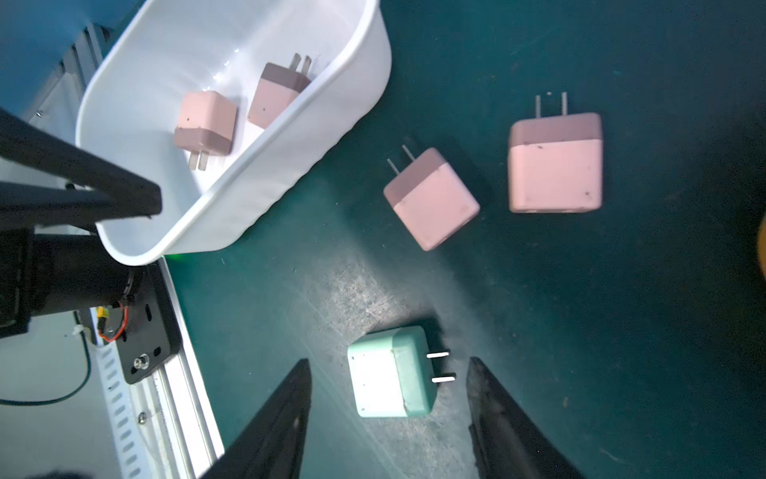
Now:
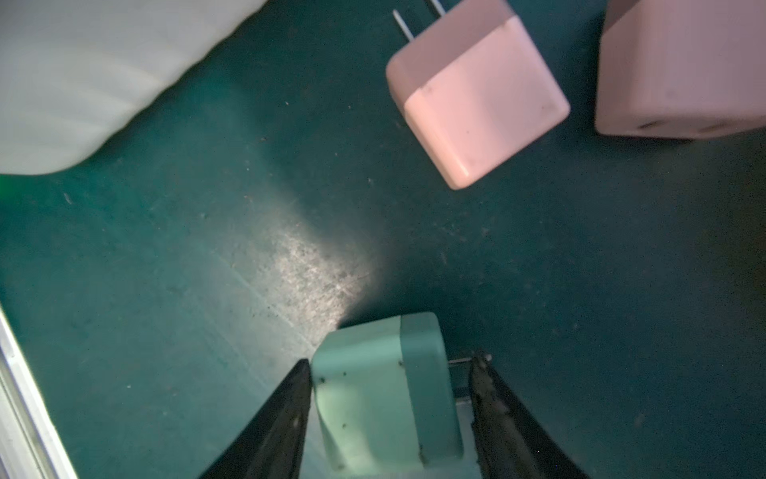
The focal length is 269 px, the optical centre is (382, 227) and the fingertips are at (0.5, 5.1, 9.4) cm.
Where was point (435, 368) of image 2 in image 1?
[412, 354]
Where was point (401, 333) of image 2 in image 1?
[395, 334]
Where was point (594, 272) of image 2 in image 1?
[522, 298]
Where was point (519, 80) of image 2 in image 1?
[447, 195]
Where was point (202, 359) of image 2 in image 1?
[290, 356]
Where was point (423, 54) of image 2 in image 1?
[400, 184]
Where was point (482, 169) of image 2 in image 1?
[435, 241]
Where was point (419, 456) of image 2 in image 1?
[403, 407]
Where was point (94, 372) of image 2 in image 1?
[231, 364]
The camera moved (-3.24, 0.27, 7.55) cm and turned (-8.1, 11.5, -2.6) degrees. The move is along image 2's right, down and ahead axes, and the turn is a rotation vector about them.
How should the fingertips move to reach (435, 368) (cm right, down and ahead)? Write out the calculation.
Match in image 1: (412, 354)
Lens distortion: small
With the camera's turn undone = (412, 354) rotated by (8.1, -11.5, 2.6) degrees = (353, 310)
Disparity in x = 353 - 435 = -82 px
Pixels from centre = 353 - 382 = -29 px
Depth = (focal length · move right - pixels from centre · move ahead) / disparity = (269 · (-3.24) - (-29) · 7.55) / (-82) = (-871.56 - (-218.95)) / (-82) = -652.61 / (-82) = 8.0 cm
Right of the camera ≈ 1.6 cm
Down from the camera ≈ 3.9 cm
From the fingertips = (right, down, depth) - fingertips = (1.6, 3.9, 8.0) - (0.5, 5.1, 9.4) = (1.1, -1.2, -1.4) cm
If I closed now, would that point be between the fingertips? maybe
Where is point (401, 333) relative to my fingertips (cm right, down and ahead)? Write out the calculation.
Match in image 1: (395, 334)
Lens distortion: small
With the camera's turn undone = (395, 334) rotated by (8.1, -11.5, 2.6) degrees = (337, 292)
Disparity in x = 337 - 401 = -64 px
Pixels from centre = 337 - 382 = -45 px
Depth = (focal length · move right - pixels from centre · move ahead) / disparity = (269 · (-3.24) - (-45) · 7.55) / (-64) = (-871.56 - (-339.75)) / (-64) = -531.81 / (-64) = 8.3 cm
Right of the camera ≈ 0.6 cm
Down from the camera ≈ 3.1 cm
From the fingertips = (right, down, depth) - fingertips = (0.6, 3.1, 8.3) - (0.5, 5.1, 9.4) = (0.1, -2.0, -1.1) cm
If I closed now, would that point be between the fingertips? no
